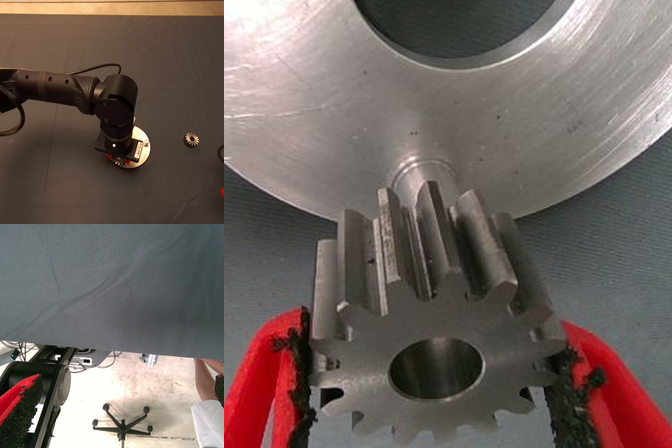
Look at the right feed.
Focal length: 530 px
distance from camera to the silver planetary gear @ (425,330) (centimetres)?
8.1 cm

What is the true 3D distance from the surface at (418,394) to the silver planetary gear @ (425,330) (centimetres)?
1.7 cm

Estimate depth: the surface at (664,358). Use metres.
0.210 m

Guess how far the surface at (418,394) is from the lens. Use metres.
0.091 m

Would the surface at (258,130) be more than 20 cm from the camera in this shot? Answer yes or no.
no

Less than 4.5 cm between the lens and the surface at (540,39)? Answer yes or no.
no

